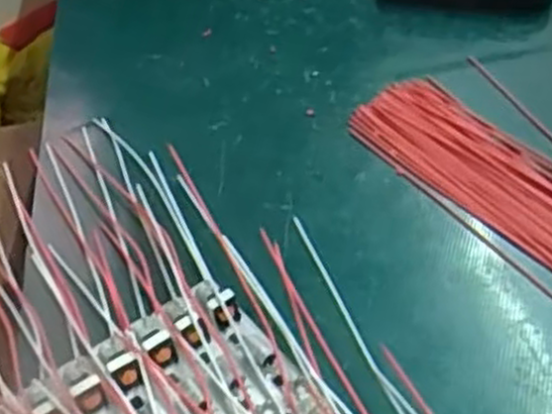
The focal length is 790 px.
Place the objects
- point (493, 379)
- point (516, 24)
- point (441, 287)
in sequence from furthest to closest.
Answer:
point (516, 24) > point (441, 287) > point (493, 379)

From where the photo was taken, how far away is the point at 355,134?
407mm

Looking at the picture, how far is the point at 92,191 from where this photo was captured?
381 millimetres

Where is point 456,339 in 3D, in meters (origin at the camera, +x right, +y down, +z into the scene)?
(0.070, 0.052, 0.309)

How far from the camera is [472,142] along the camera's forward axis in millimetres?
381

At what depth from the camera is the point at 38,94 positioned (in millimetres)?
1418

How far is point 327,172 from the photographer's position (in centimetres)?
38.8

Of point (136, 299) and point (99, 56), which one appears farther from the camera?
point (99, 56)

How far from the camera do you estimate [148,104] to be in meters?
0.44

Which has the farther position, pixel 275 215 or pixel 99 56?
pixel 99 56

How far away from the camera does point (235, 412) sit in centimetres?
29.3

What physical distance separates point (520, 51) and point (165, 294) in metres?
0.25

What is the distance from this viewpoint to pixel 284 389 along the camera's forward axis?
300 millimetres

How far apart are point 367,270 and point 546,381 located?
3.37 inches

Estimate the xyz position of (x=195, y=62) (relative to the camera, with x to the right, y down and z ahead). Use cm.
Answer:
(-4.8, -8.5, 46.9)

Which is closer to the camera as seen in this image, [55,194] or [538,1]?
[55,194]

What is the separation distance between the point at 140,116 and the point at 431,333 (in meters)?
0.21

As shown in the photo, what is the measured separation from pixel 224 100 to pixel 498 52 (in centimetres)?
15.9

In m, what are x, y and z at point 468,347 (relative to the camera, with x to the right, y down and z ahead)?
(0.074, 0.054, 0.307)

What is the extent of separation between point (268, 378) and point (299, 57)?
0.22 metres

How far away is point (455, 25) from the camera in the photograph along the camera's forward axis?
1.569ft

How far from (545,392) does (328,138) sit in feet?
0.57

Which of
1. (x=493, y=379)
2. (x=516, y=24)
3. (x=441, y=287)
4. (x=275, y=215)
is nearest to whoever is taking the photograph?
(x=493, y=379)
